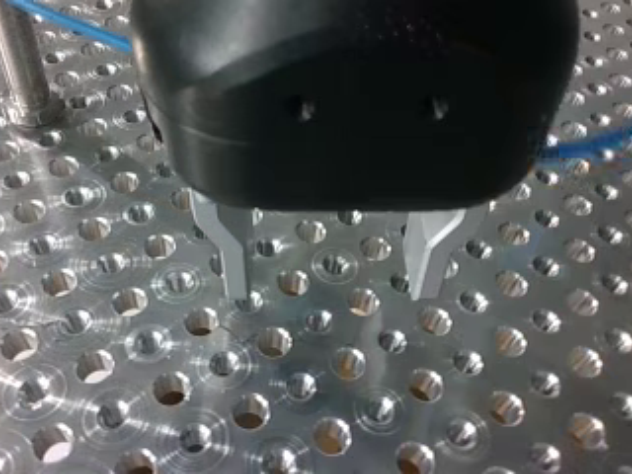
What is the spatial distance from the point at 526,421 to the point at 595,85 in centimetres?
15.7

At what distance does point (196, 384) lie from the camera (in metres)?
0.146

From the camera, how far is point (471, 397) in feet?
0.501

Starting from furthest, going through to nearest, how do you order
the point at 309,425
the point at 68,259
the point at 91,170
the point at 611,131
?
1. the point at 611,131
2. the point at 91,170
3. the point at 68,259
4. the point at 309,425

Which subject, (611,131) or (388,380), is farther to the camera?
(611,131)

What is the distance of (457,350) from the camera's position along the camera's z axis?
0.528 feet

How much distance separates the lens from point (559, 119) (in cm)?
23.1

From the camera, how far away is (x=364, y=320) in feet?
0.536

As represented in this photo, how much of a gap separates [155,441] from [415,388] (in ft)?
0.218

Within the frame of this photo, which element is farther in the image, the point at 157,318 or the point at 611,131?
the point at 611,131

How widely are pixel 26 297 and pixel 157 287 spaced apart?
34mm

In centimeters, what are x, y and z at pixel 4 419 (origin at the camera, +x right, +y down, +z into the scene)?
(-7.2, 4.2, 13.5)

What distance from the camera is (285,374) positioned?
0.493 ft

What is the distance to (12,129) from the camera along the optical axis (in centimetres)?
19.5

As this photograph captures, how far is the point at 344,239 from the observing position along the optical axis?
0.595ft

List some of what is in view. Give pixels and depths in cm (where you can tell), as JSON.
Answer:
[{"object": "steel post", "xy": [16, 60], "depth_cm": 18.0}, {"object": "blue cable", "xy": [615, 139]}]

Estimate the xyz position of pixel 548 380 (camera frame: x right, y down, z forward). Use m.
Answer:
(0.061, 0.038, 0.160)
